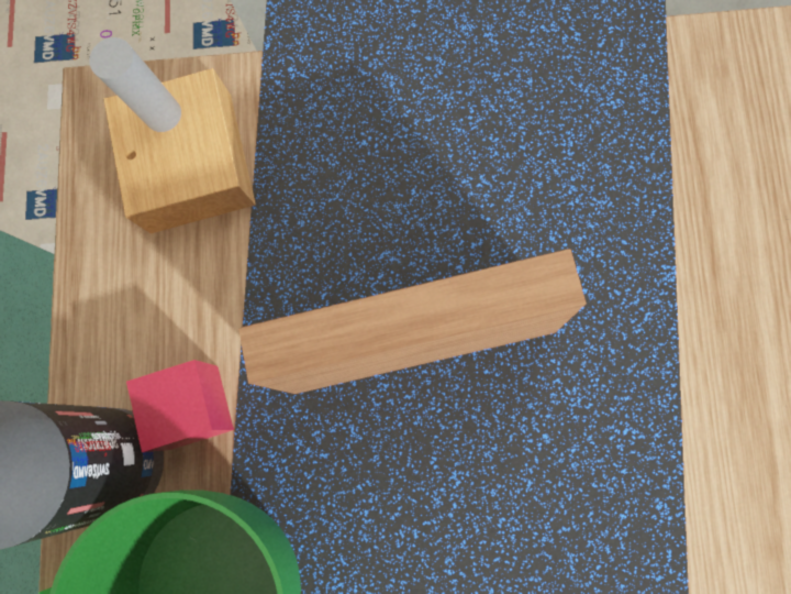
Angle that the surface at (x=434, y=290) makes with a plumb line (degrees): 90 deg
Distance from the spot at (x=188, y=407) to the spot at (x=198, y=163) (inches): 5.5 in
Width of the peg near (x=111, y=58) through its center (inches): 0.9 in
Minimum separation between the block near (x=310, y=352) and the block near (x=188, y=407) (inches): 1.6 in
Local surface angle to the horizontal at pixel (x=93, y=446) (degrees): 90 deg
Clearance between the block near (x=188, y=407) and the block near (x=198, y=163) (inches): 3.6 in
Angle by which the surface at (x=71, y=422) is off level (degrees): 90 deg
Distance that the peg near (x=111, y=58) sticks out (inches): 2.5 in
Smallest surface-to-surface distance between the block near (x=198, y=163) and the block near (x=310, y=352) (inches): 3.7 in
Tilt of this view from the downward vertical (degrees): 12 deg
